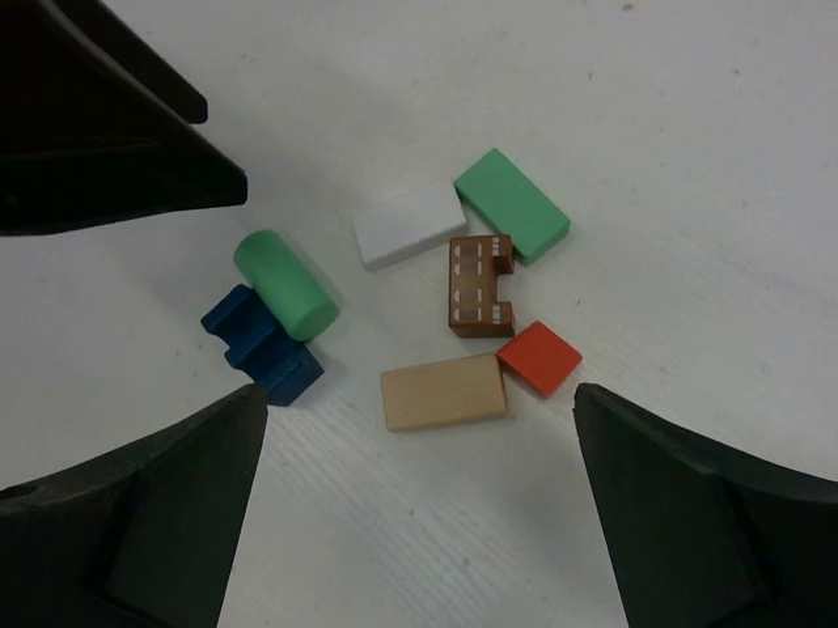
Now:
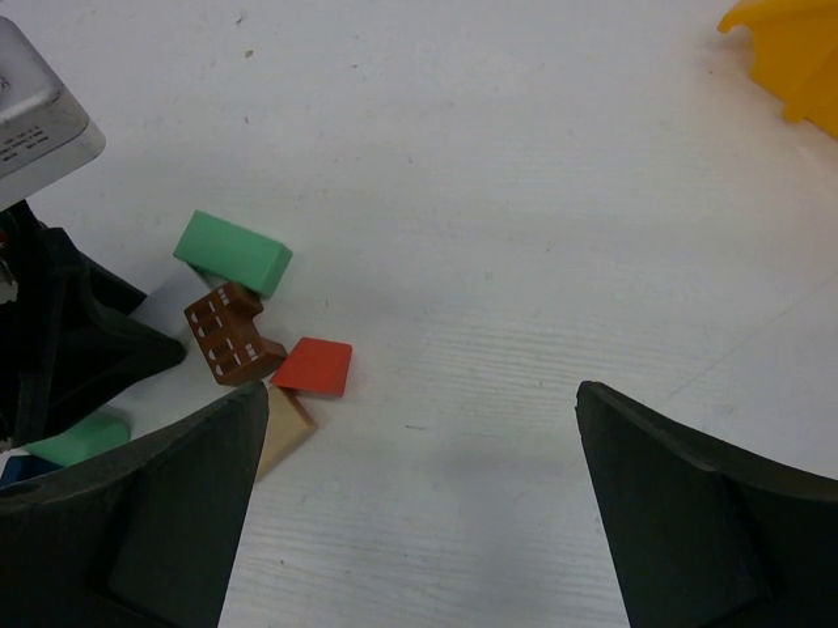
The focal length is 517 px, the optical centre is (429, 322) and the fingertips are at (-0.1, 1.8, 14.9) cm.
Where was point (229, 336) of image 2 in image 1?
[482, 288]
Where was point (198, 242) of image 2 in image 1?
[483, 179]
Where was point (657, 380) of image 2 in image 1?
out of view
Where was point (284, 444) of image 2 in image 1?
[476, 413]
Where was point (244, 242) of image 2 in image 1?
[531, 201]
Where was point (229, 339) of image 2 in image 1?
[481, 290]
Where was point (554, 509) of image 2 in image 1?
out of view
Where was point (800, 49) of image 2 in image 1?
out of view
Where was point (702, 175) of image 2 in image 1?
out of view
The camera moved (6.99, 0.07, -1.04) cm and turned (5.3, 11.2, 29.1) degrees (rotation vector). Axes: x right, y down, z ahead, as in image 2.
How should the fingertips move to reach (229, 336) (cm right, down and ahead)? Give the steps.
Match in image 1: (482, 288)
Lens distortion: small
Without the rotation = (482, 288) rotated by (-5.3, -11.2, -29.1) degrees = (374, 338)
Shift in x = 374 - 229 = 145 px
Pixels from centre = 374 - 429 = -55 px
Depth = (focal length * move right - pixels from centre * move ahead) / shift = (517 * 6.99 - (-55) * (-1.04)) / 145 = (3613.83 - 57.2) / 145 = 3556.63 / 145 = 24.5 cm
Right of the camera = (x - centre x) * depth / focal length = (229 - 429) * 24.5 / 517 = -9.5 cm
Down from the camera = (y - centre y) * depth / focal length = (336 - 322) * 24.5 / 517 = 0.7 cm
From the fingertips = (right, down, depth) - fingertips = (-9.5, 0.7, 24.5) - (-0.1, 1.8, 14.9) = (-9.4, -1.1, 9.6) cm
Between the fingers? no
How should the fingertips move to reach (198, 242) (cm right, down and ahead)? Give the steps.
Match in image 1: (483, 179)
Lens distortion: small
Without the rotation = (483, 179) rotated by (-5.3, -11.2, -29.1) degrees = (322, 243)
Shift in x = 322 - 198 = 124 px
Pixels from centre = 322 - 429 = -107 px
Depth = (focal length * move right - pixels from centre * move ahead) / shift = (517 * 6.99 - (-107) * (-1.04)) / 124 = (3613.83 - 111.28) / 124 = 3502.55 / 124 = 28.2 cm
Right of the camera = (x - centre x) * depth / focal length = (198 - 429) * 28.2 / 517 = -12.6 cm
Down from the camera = (y - centre y) * depth / focal length = (242 - 322) * 28.2 / 517 = -4.4 cm
From the fingertips = (right, down, depth) - fingertips = (-12.6, -4.4, 28.2) - (-0.1, 1.8, 14.9) = (-12.5, -6.2, 13.3) cm
Between the fingers? no
